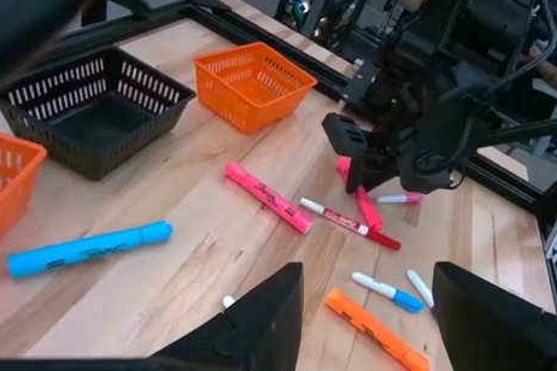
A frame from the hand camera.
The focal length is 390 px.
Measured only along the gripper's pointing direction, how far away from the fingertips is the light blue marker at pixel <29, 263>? about 0.159 m
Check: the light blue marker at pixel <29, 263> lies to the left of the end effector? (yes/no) yes
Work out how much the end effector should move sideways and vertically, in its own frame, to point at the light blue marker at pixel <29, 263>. left: 0.238 m, down: 0.076 m
